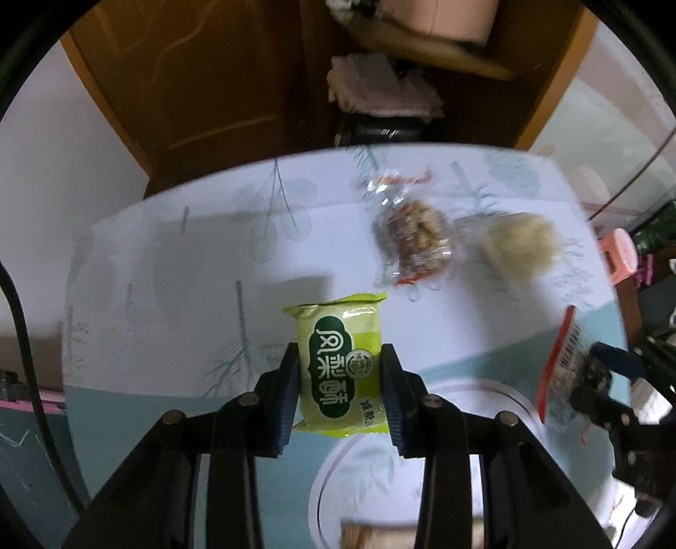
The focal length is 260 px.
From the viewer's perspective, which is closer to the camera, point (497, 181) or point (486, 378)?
point (486, 378)

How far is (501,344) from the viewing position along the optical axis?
16.5 cm

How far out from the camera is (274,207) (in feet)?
0.670

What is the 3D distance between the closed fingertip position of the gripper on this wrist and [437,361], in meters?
0.079

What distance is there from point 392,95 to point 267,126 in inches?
24.88

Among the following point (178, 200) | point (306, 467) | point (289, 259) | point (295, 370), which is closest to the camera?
point (295, 370)

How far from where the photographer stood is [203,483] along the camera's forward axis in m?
0.135

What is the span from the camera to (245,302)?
0.179 meters

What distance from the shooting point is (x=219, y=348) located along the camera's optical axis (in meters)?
0.169

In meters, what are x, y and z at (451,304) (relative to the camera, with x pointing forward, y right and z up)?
(0.176, 0.084, -0.013)

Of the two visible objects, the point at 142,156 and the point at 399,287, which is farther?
the point at 142,156

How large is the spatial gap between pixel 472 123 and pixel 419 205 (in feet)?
1.660

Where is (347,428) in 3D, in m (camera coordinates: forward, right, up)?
(0.101, 0.005, -0.062)

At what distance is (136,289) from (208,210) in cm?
9.9

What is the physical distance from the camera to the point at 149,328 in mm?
173

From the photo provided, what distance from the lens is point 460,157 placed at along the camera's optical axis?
0.224 m

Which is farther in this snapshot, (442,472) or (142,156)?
(142,156)

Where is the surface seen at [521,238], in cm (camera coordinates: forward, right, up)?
(15.5, 13.7, 3.6)

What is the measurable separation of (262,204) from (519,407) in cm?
26.9

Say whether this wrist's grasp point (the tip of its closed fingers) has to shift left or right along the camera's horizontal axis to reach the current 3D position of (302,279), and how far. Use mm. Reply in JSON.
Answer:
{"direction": "left", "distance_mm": 24}

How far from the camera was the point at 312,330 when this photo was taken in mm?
111

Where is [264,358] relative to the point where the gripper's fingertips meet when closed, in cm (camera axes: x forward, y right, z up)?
(3.6, -4.8, -1.4)

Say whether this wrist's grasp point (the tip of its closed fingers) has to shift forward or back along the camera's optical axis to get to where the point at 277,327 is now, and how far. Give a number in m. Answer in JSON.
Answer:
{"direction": "forward", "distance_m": 0.043}

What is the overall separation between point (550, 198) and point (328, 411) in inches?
12.45

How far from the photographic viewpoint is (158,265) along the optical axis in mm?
190

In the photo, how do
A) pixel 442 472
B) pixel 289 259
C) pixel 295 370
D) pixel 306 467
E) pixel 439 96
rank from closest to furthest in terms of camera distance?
pixel 442 472
pixel 295 370
pixel 306 467
pixel 289 259
pixel 439 96

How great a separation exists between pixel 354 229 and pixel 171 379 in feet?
0.607
